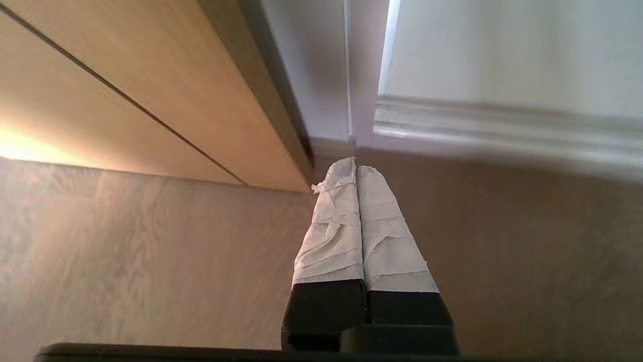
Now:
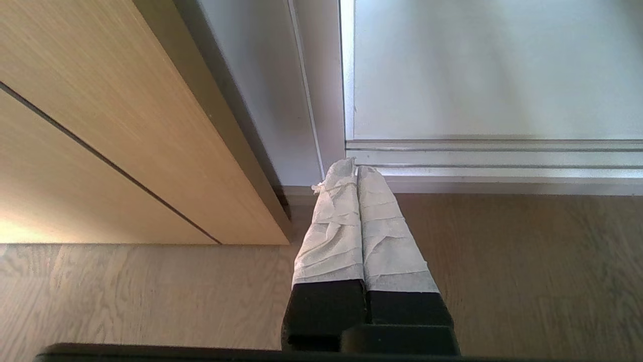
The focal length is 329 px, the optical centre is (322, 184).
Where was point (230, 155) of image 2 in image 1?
[269, 126]
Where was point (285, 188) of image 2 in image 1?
[312, 139]
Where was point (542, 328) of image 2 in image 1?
[533, 295]
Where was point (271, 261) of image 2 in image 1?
[292, 206]
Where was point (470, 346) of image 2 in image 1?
[465, 302]
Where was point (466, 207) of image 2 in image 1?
[486, 175]
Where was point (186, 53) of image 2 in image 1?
[240, 40]
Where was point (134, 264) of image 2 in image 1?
[168, 194]
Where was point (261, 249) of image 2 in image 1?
[284, 194]
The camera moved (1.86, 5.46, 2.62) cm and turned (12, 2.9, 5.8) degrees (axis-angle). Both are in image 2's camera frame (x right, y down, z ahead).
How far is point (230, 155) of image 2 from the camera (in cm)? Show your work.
Match in image 1: (269, 126)
Lens distortion: small
Without the rotation = (269, 126) rotated by (-12, -2.9, -5.8) degrees = (250, 202)
Disparity in y = 202 - 155 = 47 px
Pixels from centre = 202 - 184 = 18 px
Depth = (focal length * move down - pixels from centre * move ahead) / disparity = (329 * 5.46 - 18 * 2.62) / 47 = (1796.34 - 47.16) / 47 = 1749.18 / 47 = 37.2 cm
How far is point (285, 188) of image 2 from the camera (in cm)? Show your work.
Match in image 1: (312, 139)
Lens distortion: small
Without the rotation = (312, 139) rotated by (-12, -2.9, -5.8) degrees = (294, 210)
Disparity in y = 210 - 188 = 22 px
Pixels from centre = 210 - 184 = 26 px
Depth = (focal length * move down - pixels from centre * move ahead) / disparity = (329 * 5.46 - 26 * 2.62) / 22 = (1796.34 - 68.12) / 22 = 1728.22 / 22 = 78.6 cm
